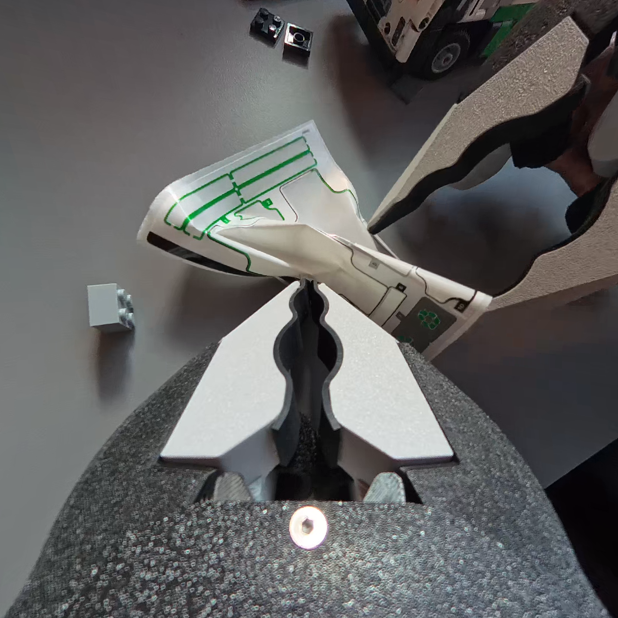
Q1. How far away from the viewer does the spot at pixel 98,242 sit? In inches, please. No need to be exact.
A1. 5

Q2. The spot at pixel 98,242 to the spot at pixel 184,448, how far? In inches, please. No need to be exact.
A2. 4

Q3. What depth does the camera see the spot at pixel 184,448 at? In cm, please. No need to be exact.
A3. 7

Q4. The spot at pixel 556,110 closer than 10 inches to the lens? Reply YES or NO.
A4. YES

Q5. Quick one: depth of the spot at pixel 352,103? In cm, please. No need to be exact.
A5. 19

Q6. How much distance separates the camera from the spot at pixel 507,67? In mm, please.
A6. 120

